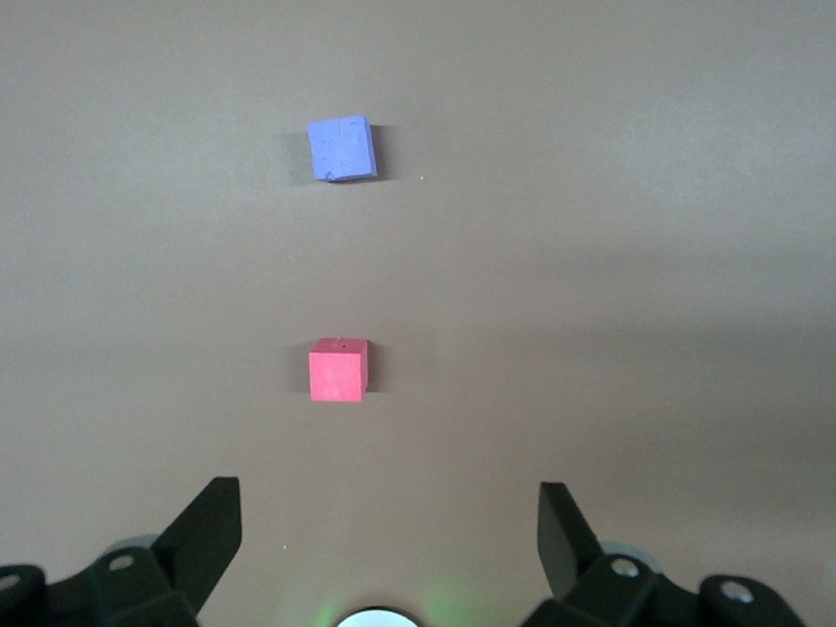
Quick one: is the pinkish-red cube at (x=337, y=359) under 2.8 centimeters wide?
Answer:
no
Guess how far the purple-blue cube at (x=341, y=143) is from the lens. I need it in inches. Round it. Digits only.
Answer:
21
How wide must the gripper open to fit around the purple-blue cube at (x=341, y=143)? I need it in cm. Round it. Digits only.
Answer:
6
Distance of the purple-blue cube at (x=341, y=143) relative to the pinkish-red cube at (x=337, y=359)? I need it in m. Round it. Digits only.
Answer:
0.24
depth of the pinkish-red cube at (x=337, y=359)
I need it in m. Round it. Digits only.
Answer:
0.58
